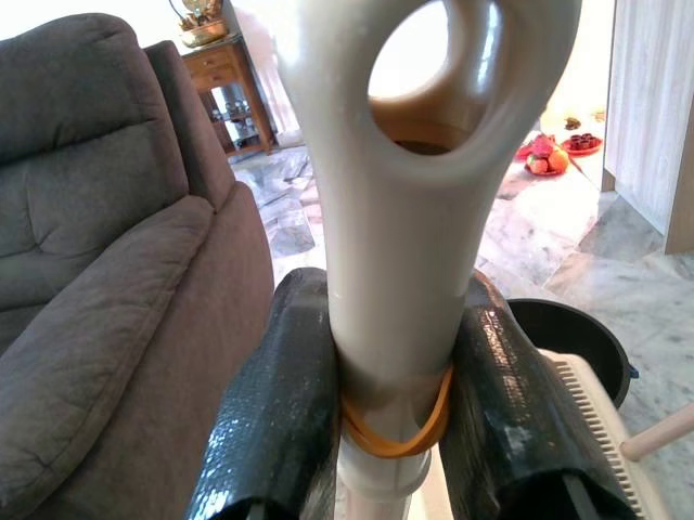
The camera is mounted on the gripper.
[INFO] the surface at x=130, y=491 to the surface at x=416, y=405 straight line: 0.67 meters
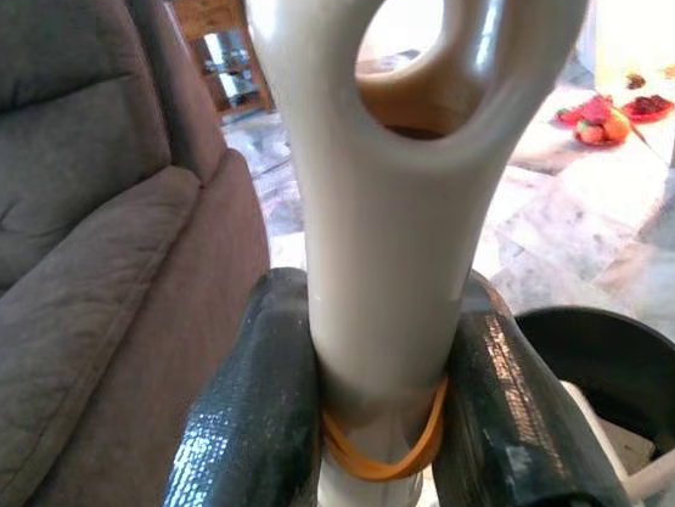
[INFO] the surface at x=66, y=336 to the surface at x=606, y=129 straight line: 1.62 meters
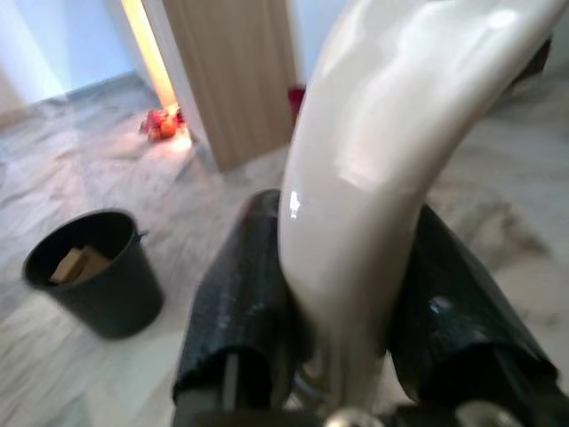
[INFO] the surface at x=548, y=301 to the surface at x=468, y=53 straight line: 1.01 meters
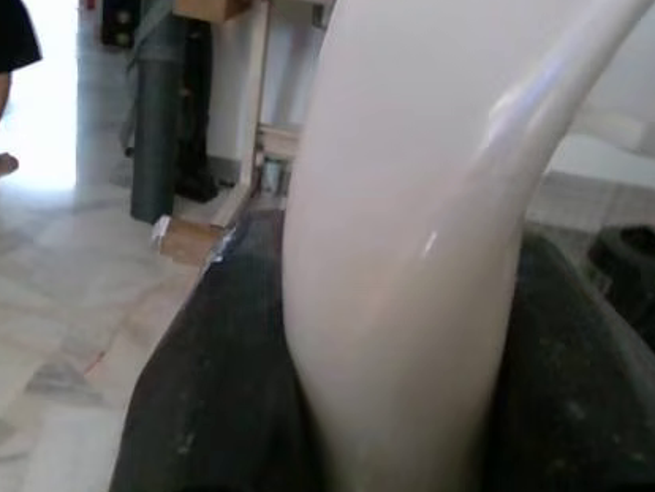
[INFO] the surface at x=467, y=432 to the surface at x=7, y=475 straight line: 1.11 meters
